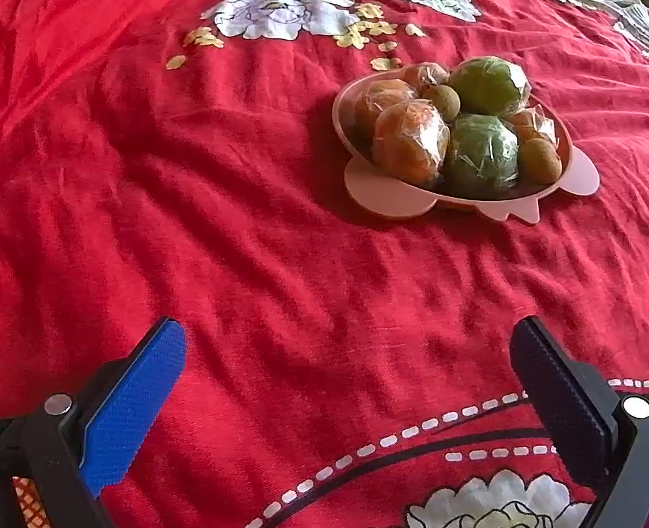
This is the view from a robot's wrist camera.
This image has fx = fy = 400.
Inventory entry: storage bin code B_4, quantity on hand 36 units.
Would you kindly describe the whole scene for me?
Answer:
A pinkish-orange bowl holding several fruits, some wrapped in clear plastic, rests on a red cloth decorated with pale flowers and dashed lines. Two gripper fingers reach in from the lower left and lower right, one with a bright blue pad and the other with a darker one.
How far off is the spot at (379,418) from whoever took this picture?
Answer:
5.7 inches
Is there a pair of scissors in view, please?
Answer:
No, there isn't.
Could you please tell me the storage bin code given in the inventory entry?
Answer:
The storage bin code is B_4.
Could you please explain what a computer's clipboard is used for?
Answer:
It temporarily holds copied or cut content so that it can be pasted somewhere else.
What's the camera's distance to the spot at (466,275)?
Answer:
7.1 inches
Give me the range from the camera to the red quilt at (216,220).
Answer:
7.4 inches
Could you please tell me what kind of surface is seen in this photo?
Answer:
It is a wrinkled red fabric, like a bed cover, with a floral pattern.
